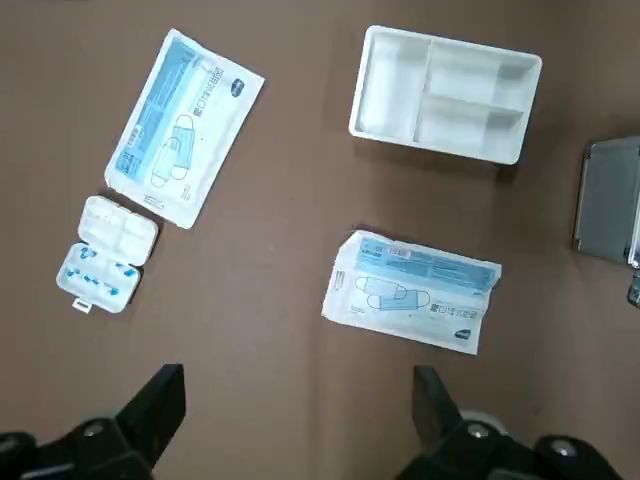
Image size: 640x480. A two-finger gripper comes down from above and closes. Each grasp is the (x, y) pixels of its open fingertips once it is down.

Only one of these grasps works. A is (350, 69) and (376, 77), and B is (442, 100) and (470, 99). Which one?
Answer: A

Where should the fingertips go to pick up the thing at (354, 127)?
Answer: [[448, 108], [451, 88]]

